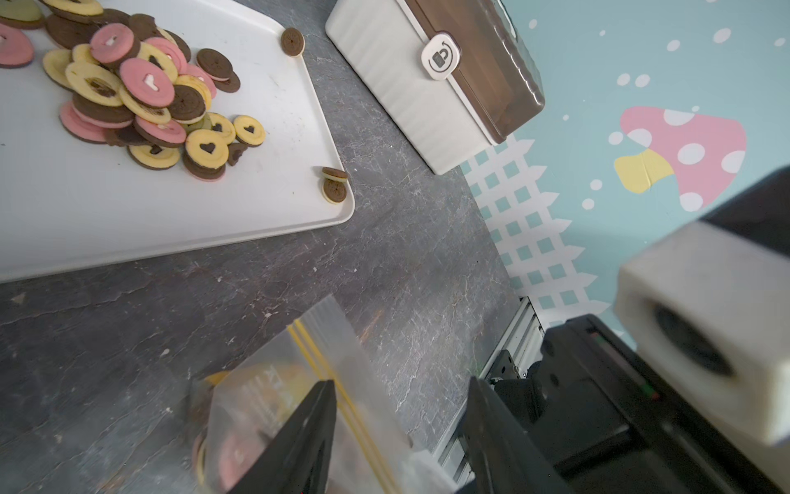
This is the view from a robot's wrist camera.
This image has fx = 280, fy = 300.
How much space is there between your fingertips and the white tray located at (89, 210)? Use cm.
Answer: 23.7 cm
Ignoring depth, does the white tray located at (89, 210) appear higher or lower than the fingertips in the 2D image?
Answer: higher
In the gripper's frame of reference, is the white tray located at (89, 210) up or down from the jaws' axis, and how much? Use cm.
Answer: up by 2.1 cm
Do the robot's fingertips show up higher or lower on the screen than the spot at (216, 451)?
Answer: higher
